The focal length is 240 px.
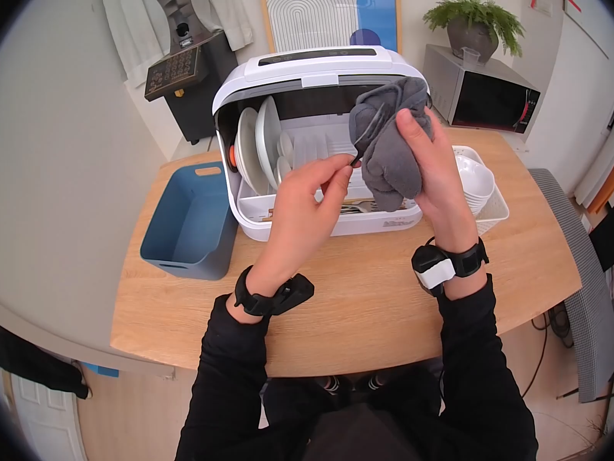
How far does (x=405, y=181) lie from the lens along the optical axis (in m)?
0.19

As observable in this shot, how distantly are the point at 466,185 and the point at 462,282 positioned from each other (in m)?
0.21

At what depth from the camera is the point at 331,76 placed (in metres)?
0.27

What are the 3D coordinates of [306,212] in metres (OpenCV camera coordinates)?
(-0.001, -0.016, 0.216)

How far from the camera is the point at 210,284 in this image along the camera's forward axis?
0.43 meters

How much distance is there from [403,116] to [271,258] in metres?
0.18

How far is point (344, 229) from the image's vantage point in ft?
1.38

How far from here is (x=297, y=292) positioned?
0.907 ft

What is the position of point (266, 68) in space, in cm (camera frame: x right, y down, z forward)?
(-6.2, -24.1, 28.9)

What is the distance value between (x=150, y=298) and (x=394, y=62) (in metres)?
0.65

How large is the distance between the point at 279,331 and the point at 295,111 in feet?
1.69

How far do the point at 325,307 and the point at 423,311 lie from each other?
16.8cm

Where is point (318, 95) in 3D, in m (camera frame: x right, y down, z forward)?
(0.027, -0.357, 0.551)

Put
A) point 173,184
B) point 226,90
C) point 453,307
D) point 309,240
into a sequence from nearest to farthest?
point 309,240
point 453,307
point 226,90
point 173,184

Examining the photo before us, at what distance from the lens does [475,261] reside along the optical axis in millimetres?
221

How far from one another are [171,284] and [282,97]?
52.1 cm

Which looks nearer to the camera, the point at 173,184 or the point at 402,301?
the point at 402,301

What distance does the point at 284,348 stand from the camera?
35.2 cm

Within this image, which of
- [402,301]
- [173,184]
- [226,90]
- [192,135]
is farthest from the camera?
[192,135]

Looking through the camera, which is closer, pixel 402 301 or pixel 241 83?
pixel 241 83

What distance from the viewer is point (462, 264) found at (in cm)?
22.5

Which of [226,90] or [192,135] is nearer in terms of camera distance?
[226,90]

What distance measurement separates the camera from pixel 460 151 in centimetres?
42.2
